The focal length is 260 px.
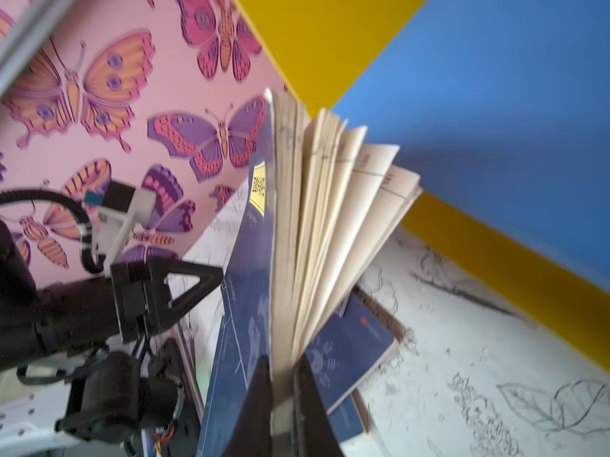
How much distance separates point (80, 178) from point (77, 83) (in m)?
0.155

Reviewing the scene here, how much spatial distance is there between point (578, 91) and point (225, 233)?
49.3cm

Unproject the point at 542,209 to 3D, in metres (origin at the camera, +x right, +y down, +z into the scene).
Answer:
(0.133, -0.010, 0.160)

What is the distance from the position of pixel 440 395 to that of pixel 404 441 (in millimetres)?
53

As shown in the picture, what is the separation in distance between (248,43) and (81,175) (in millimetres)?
406

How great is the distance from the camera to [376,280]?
13.10 inches

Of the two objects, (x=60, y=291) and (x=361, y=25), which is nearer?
(x=60, y=291)

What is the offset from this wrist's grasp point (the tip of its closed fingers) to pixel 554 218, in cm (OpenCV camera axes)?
(14.6, -5.4, 6.1)

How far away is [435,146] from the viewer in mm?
210

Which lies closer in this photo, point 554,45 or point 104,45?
point 554,45

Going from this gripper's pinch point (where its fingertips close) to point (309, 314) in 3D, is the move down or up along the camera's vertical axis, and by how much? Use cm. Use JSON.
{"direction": "up", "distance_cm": 2.1}

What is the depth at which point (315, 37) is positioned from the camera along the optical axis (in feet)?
0.787

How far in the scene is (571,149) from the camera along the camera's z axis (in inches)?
6.52

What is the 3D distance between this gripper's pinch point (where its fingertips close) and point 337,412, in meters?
0.211

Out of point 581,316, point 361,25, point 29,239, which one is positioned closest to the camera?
point 581,316

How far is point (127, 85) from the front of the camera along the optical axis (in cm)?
42.3

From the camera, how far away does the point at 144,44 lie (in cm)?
41.3

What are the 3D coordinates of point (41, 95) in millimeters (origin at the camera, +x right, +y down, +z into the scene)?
(-419, -198, 364)

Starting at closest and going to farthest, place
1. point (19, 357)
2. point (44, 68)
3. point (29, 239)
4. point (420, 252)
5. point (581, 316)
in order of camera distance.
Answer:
point (19, 357)
point (581, 316)
point (420, 252)
point (44, 68)
point (29, 239)

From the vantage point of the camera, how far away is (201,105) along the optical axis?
20.10 inches

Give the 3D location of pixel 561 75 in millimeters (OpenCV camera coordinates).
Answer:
(168, -95, 186)

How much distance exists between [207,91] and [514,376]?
59.8cm

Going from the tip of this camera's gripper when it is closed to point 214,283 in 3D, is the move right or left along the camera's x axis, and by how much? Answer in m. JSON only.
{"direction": "left", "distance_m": 0.085}

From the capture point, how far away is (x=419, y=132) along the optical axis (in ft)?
0.731

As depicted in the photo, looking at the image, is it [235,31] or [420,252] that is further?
[235,31]

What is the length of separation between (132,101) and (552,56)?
555 mm

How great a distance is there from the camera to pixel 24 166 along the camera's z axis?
1.272 feet
